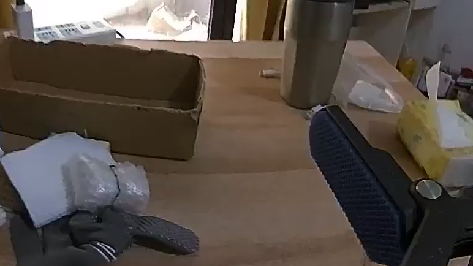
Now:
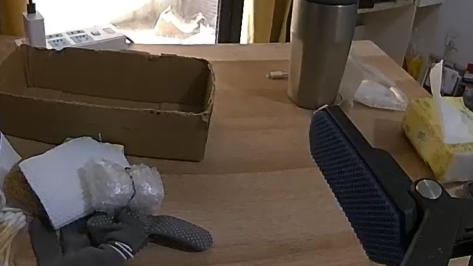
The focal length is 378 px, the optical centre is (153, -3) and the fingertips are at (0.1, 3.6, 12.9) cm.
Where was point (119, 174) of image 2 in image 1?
[103, 172]
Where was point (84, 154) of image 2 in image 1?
[68, 150]
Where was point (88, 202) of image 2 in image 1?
[71, 200]
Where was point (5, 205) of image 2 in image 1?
out of view
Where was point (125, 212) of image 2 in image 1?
[109, 212]
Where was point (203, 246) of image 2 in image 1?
[189, 249]
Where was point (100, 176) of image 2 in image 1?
[84, 173]
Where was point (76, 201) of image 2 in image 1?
[59, 199]
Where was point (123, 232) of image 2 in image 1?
[106, 232]
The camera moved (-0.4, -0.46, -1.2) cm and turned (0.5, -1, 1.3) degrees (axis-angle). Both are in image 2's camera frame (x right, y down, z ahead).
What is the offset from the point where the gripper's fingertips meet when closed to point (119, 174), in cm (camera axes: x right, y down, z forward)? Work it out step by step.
Same point in image 1: (103, 172)
Lens distortion: too large to triangulate
Estimated depth ≈ 29.7 cm
Right of the camera ≈ -2.9 cm
Down from the camera ≈ 15.2 cm
From the fingertips = (right, down, depth) − fingertips = (-2.9, 15.2, 29.7) − (0.1, 3.6, 12.9) = (-3.0, 11.6, 16.8) cm
Between the fingers? no
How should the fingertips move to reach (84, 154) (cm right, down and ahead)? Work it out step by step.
Same point in image 1: (68, 150)
Lens distortion: too large to triangulate
Estimated depth ≈ 33.9 cm
Right of the camera ≈ -6.6 cm
Down from the camera ≈ 15.2 cm
From the fingertips = (right, down, depth) − fingertips = (-6.6, 15.2, 33.9) − (0.1, 3.6, 12.9) = (-6.7, 11.6, 21.0) cm
Between the fingers? no
